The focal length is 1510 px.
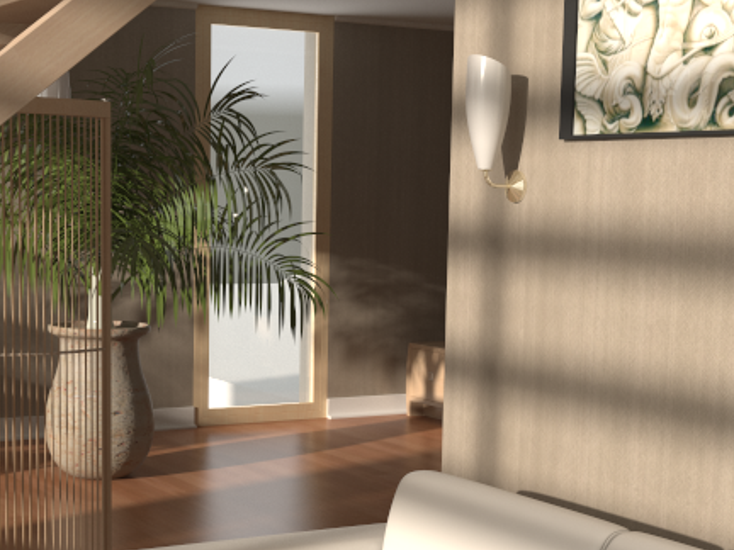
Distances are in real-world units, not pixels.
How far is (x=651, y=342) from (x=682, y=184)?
14.1 inches

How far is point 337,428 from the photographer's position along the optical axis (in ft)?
28.8

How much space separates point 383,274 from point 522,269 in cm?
555

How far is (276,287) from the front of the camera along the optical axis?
29.4 feet

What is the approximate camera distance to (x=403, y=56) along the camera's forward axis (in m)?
9.32

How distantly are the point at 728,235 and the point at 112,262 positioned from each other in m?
3.46

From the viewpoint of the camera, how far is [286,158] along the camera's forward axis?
8.95m

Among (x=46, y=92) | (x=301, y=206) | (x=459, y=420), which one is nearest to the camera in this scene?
(x=459, y=420)

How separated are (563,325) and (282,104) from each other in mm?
5475

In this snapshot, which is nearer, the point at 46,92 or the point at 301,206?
the point at 46,92

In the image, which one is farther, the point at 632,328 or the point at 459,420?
the point at 459,420

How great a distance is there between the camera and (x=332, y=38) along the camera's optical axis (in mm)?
9055

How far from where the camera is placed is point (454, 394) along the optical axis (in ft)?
13.3

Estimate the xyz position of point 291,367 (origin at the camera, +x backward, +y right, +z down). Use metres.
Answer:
(-9.05, -0.46, 0.56)

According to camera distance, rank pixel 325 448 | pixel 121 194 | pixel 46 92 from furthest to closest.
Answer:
pixel 325 448
pixel 121 194
pixel 46 92

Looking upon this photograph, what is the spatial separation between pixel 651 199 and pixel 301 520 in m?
3.26

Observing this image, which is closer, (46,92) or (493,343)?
(493,343)

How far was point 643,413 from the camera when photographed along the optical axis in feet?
11.2

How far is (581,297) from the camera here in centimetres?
359

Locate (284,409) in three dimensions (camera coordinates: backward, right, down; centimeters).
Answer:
(-903, -50, 81)

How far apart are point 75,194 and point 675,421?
419 centimetres

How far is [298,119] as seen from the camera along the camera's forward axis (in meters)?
8.98

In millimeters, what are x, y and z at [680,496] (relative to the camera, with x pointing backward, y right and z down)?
(-3304, 690, 488)
